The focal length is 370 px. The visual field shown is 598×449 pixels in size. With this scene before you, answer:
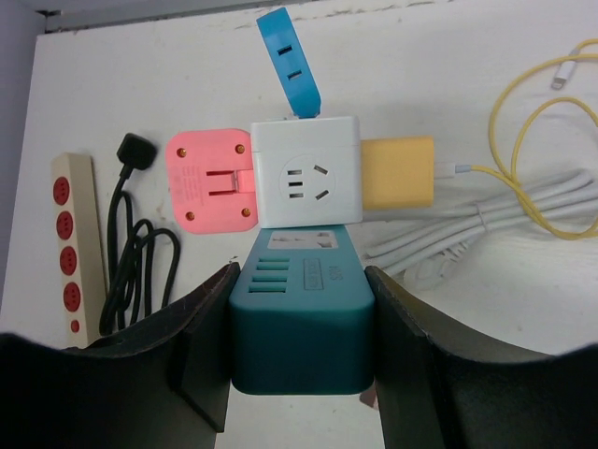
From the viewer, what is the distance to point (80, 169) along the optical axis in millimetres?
466

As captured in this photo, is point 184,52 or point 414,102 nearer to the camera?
point 414,102

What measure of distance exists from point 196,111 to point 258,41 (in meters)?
0.103

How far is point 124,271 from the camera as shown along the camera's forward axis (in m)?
0.418

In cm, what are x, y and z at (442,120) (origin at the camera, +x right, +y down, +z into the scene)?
(11.5, -9.3, 30.9)

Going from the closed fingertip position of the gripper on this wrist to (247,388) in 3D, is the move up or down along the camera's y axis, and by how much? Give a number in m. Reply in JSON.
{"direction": "down", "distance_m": 0.030}

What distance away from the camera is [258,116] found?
1.255 feet

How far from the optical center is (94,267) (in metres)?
0.453

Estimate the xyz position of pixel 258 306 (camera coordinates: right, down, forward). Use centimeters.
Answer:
(-1.4, 2.2, 10.9)

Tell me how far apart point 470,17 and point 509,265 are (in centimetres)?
20.7

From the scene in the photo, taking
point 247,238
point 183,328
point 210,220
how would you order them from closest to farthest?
point 183,328 < point 210,220 < point 247,238

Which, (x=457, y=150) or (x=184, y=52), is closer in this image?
(x=457, y=150)

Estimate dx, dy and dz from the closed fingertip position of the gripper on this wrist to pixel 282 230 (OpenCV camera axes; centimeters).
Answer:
(-1.1, -1.8, 4.5)

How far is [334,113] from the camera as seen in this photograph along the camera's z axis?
0.348 meters

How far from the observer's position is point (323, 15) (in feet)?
1.175

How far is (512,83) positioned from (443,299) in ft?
0.593

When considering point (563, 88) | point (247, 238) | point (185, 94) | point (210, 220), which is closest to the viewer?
point (210, 220)

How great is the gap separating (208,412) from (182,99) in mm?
402

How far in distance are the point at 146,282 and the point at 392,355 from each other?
0.390m

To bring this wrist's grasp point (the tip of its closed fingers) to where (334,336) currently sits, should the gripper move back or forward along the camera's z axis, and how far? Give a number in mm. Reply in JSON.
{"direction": "back", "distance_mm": 41}

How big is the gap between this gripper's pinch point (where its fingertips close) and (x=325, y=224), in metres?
0.053

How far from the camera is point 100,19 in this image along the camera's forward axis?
1.648 feet

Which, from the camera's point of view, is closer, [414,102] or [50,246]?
[414,102]

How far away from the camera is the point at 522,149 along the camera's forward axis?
28.4 centimetres

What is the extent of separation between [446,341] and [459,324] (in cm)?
1.5

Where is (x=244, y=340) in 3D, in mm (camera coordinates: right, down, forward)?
(-18, 32, 108)

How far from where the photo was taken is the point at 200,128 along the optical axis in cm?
41.3
